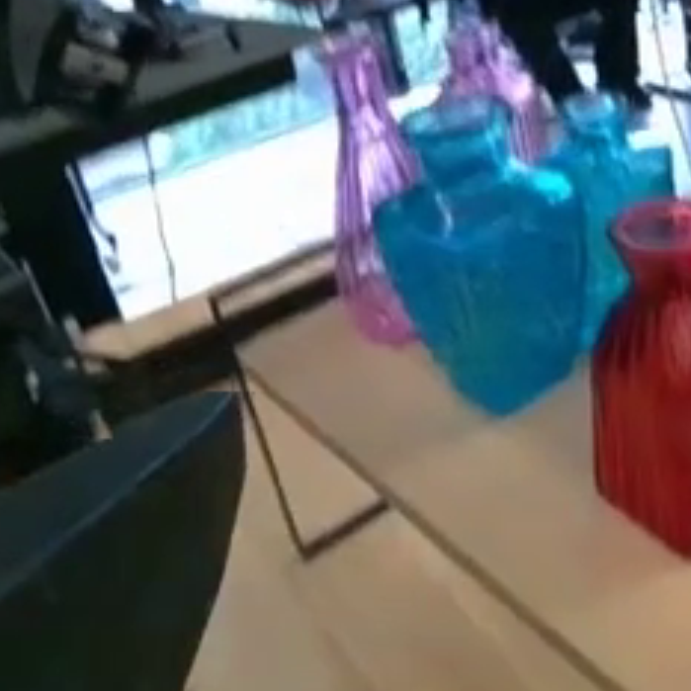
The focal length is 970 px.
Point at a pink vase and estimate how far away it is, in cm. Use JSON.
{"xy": [372, 155], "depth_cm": 45.7}
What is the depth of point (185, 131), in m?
3.825
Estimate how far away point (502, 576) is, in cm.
33.4
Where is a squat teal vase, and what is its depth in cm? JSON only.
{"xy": [478, 232], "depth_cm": 36.9}
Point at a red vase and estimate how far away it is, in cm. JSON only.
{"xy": [677, 354], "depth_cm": 30.4}
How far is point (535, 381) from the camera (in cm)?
41.2
